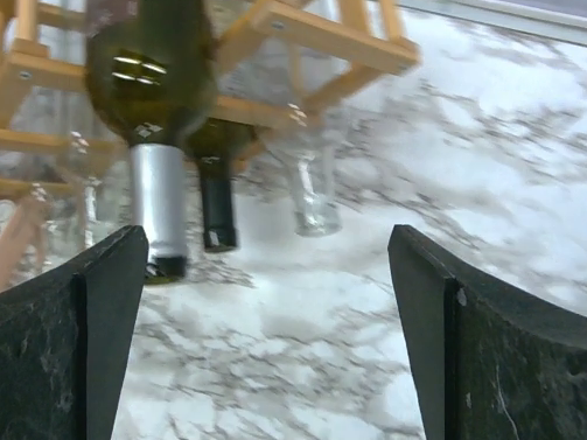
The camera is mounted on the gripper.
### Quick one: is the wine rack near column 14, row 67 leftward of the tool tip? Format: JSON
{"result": true}

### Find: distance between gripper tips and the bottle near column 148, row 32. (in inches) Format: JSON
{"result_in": 6.2}

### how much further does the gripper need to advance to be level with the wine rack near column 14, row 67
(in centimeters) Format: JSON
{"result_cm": 15.0}

